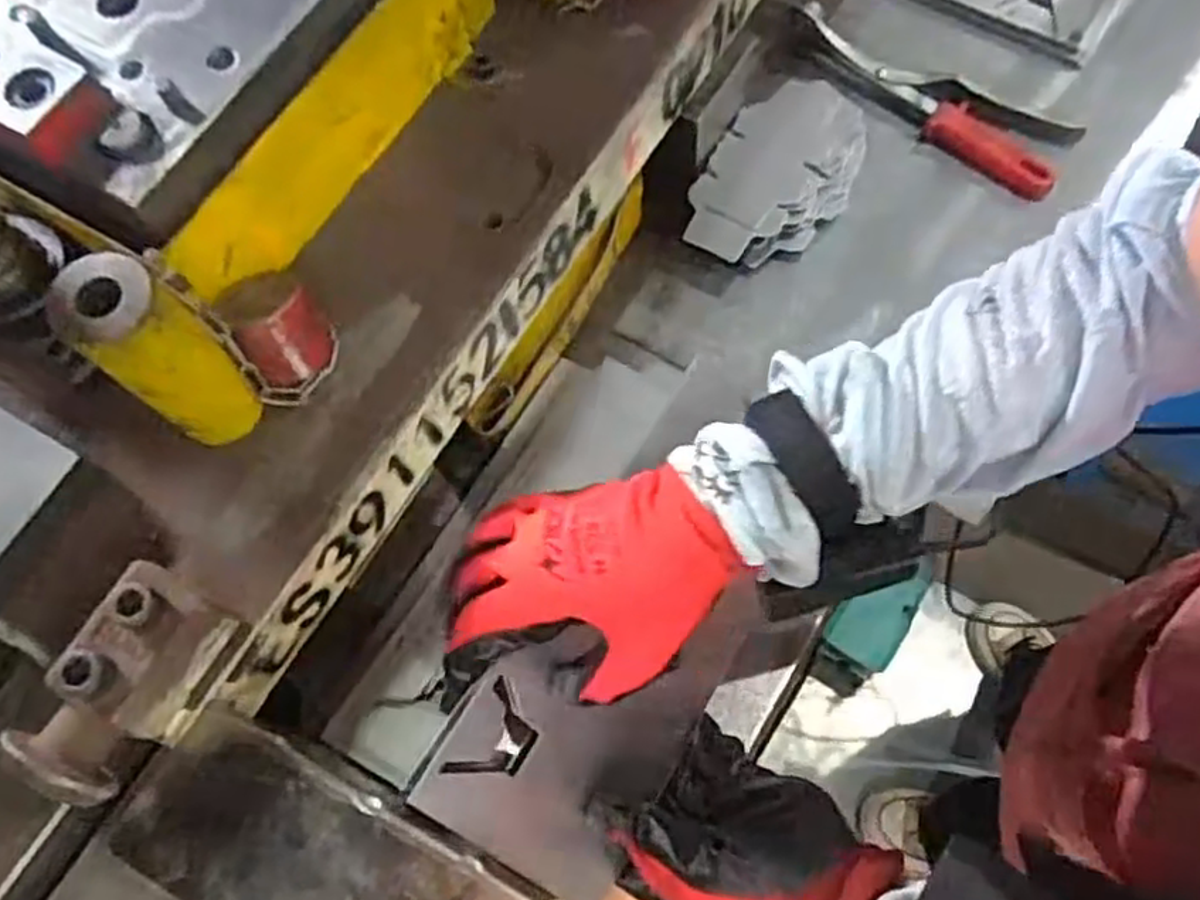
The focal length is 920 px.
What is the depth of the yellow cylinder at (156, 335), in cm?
38.1
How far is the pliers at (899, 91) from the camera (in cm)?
61.9
